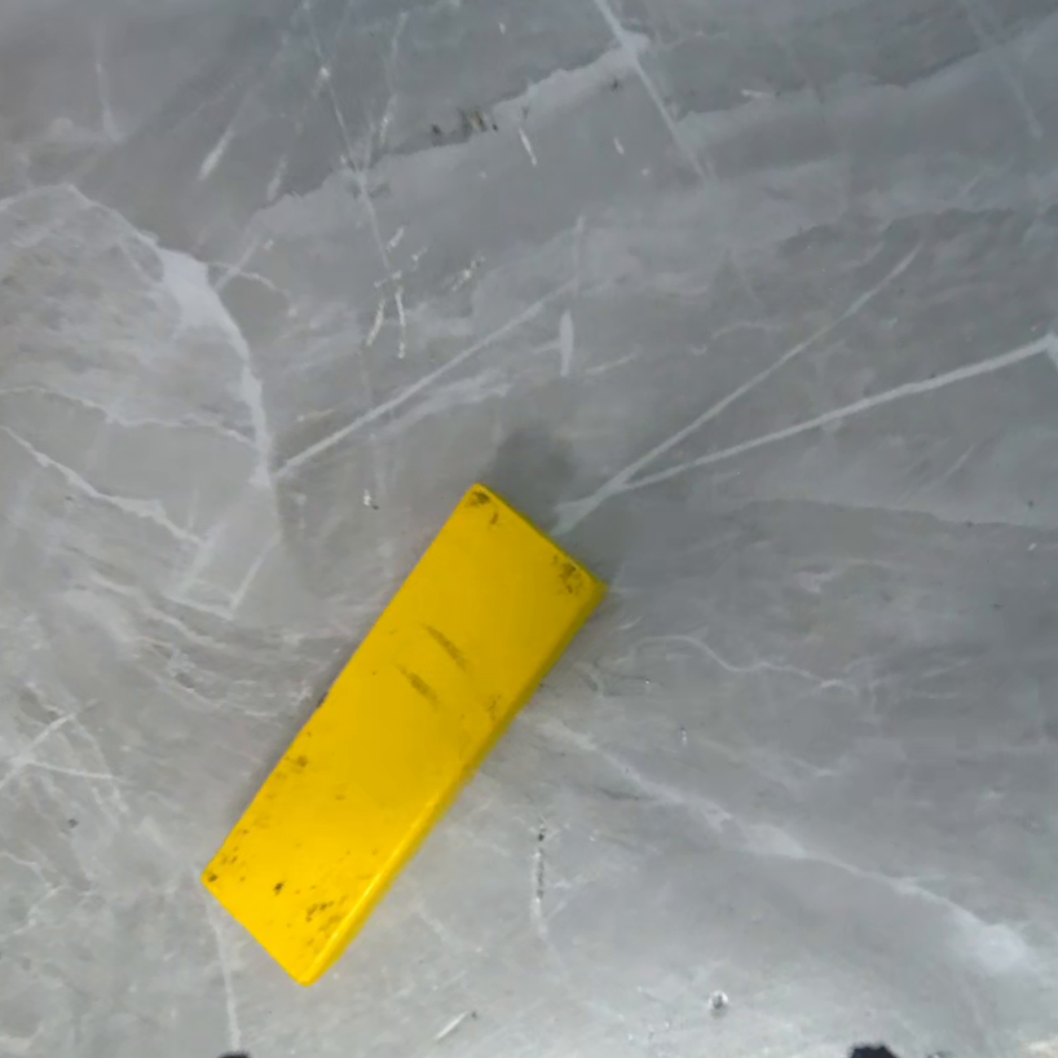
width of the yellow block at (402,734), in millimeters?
Best guess: 30 millimeters.

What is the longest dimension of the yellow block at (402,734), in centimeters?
It's 9.0 centimeters long.

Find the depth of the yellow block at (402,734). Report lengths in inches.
6.3 inches from the camera.

